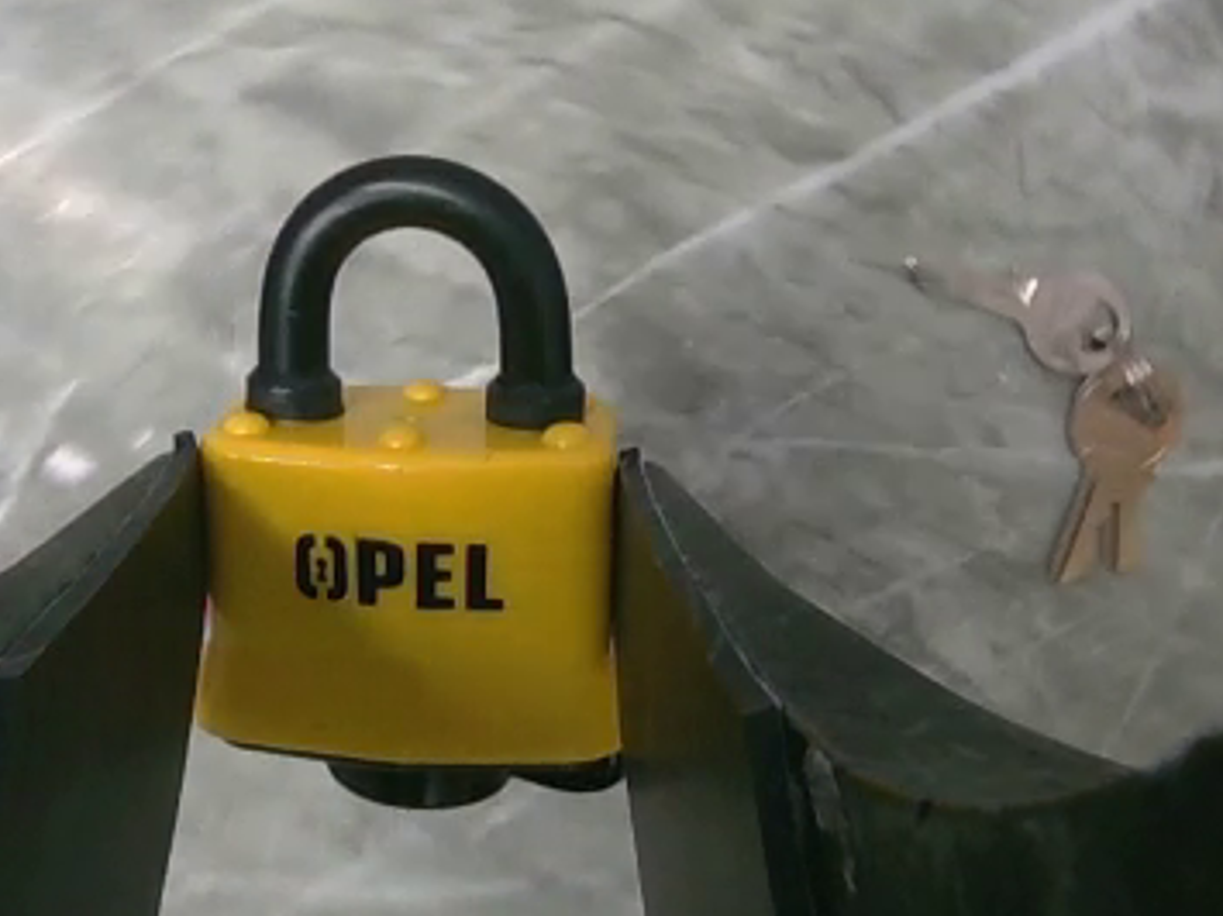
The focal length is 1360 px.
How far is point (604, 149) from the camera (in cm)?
23.7
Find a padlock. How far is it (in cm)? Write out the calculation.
Position in the image: (411, 538)
Opposite edges: (408, 160), (408, 804)
Apparent size = 804 - 160 = 644 px
Real size ≈ 6.8 cm
Depth = focal length · real size / apparent size = 1360 · 6.8 / 644 = 14.4 cm
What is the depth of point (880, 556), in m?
0.25
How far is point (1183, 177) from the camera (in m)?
0.23
